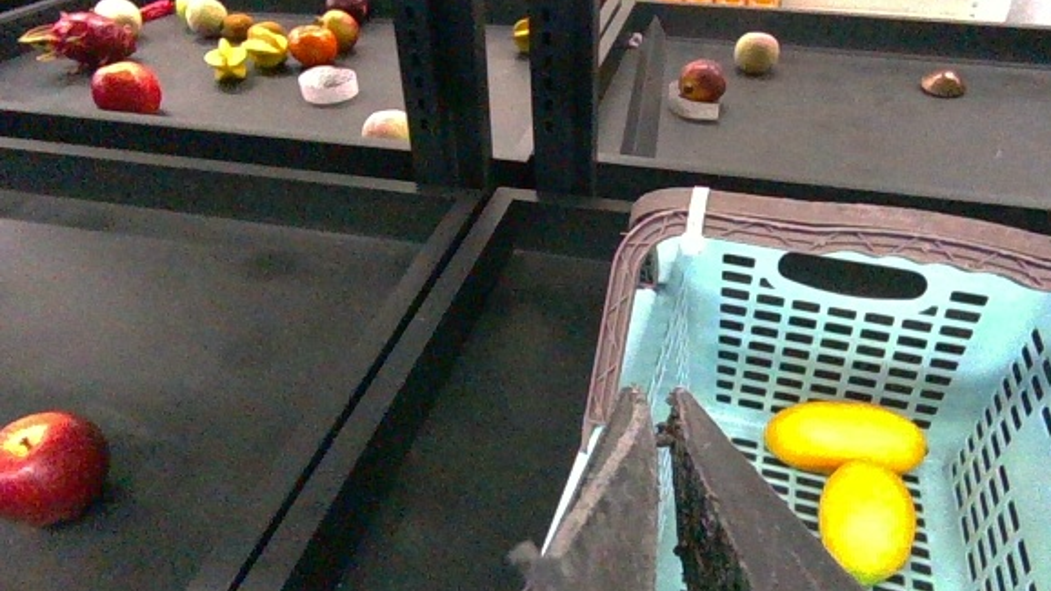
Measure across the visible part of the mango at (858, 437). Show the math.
True size ≈ 11.8 cm
Edge pixels: (762, 437), (924, 437)
Apparent size = 924 − 762 = 162 px
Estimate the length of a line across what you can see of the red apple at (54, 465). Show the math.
True size ≈ 8.4 cm
Edge pixels: (54, 410), (54, 524)
Apparent size = 524 − 410 = 114 px
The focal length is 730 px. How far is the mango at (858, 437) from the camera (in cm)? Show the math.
Depth = focal length × true size / apparent size = 730 × 11.8 / 162 = 53.2 cm
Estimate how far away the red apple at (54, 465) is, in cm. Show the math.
Depth = focal length × true size / apparent size = 730 × 8.4 / 114 = 53.8 cm
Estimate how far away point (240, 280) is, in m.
0.814
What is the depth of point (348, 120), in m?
1.177
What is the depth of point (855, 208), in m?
0.343
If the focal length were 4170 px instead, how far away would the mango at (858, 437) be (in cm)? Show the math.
Depth = focal length × true size / apparent size = 4170 × 11.8 / 162 = 303.7 cm
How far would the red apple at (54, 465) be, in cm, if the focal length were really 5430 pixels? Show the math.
Depth = focal length × true size / apparent size = 5430 × 8.4 / 114 = 400.1 cm
